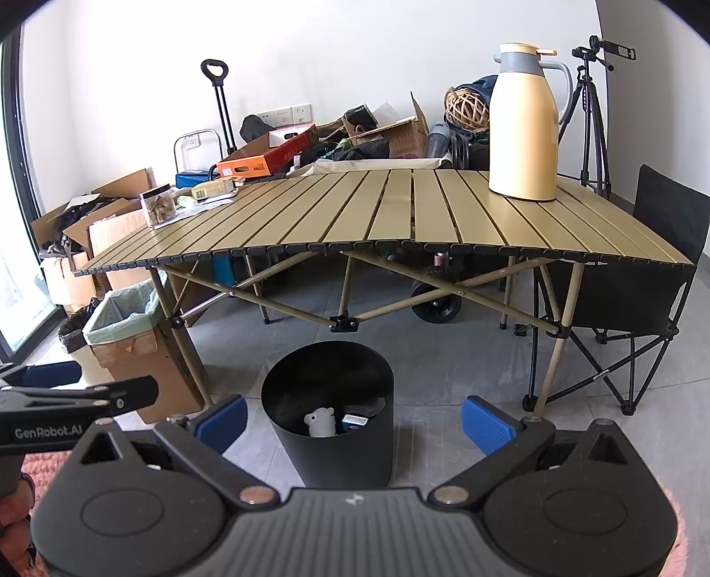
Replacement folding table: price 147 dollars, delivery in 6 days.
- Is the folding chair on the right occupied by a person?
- No, the folding chair is empty.
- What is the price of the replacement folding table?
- 147 dollars
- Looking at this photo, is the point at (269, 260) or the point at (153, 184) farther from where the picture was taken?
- The point at (153, 184).
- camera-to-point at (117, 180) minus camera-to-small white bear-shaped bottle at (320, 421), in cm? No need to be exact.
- 79 cm.
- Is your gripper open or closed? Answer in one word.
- Open
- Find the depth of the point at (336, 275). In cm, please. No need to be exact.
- 141 cm.
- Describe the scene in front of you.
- A slatted folding table stands in a white-walled room with a grey tiled floor, holding a tall pale yellow jug, a clear jar and a pile of boxes and other clutter. A black bin with a small white animal-shaped item inside sits on the floor in front of the table. Cardboard boxes are stacked on the left, and a black folding chair and a tripod are on the right.
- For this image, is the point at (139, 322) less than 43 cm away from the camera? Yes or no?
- No.
